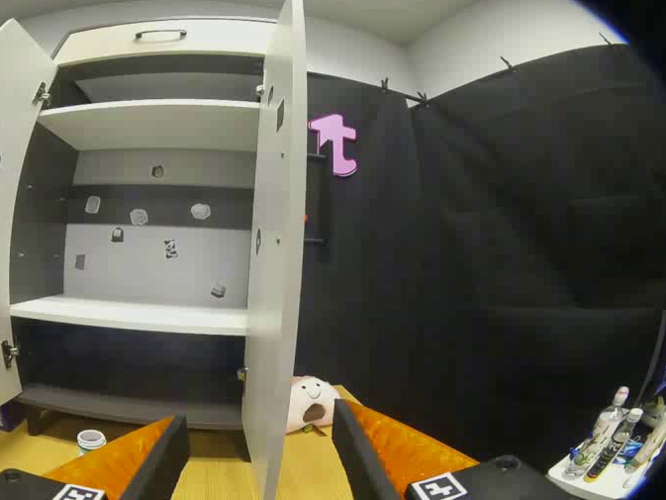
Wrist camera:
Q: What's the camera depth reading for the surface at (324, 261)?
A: 1.094 meters
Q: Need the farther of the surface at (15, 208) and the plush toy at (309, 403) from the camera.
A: the plush toy at (309, 403)
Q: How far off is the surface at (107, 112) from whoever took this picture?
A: 0.486 meters
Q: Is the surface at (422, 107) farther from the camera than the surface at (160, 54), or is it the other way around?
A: the surface at (422, 107)
